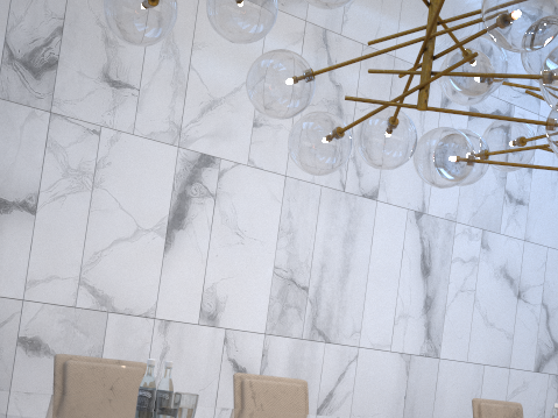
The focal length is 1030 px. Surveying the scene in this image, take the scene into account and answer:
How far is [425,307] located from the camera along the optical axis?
909 centimetres

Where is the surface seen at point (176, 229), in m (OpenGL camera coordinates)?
(-0.74, -0.15, -7.52)

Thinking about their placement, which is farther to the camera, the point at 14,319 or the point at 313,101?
the point at 313,101

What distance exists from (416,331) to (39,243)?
3615 mm

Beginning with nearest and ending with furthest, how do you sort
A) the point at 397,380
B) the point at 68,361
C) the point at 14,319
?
the point at 68,361, the point at 14,319, the point at 397,380

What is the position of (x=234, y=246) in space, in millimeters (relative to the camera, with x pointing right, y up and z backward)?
(-333, -284, -7832)

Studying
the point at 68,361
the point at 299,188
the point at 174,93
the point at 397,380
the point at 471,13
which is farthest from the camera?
the point at 397,380

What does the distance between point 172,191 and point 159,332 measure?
1018mm

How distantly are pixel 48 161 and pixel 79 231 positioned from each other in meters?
0.51

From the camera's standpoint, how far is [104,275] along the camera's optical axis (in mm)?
7152

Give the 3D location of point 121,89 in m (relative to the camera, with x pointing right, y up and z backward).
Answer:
(-1.08, 0.82, -7.29)

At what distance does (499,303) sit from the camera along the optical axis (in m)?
9.71

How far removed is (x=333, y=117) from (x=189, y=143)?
322 centimetres

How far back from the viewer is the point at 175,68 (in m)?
7.56

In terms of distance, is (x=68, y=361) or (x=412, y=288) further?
(x=412, y=288)

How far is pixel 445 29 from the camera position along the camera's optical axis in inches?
162

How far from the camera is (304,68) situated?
421 cm

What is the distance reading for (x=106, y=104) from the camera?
23.7 feet

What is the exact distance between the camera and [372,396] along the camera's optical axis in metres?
8.66

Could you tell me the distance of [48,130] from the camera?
22.8ft

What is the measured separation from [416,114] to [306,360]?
241 centimetres

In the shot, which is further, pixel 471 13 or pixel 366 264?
pixel 366 264

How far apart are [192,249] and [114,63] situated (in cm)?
143
